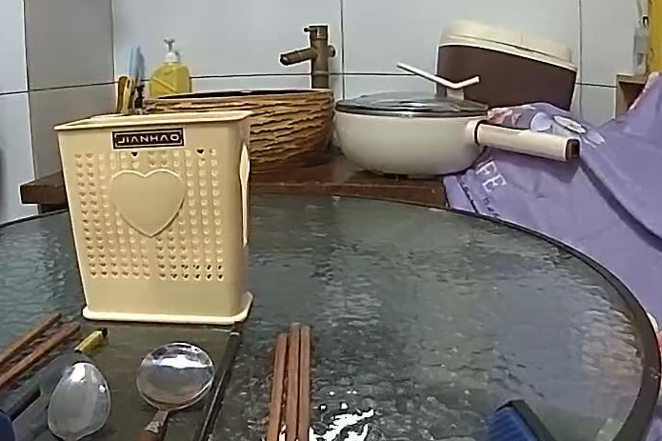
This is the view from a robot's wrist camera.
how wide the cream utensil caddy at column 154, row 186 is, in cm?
About 13 cm, judging by the image.
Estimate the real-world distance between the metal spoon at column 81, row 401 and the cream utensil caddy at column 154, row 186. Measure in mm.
Estimated: 170 mm.
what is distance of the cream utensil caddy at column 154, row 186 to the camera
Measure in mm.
It's 417 mm away.
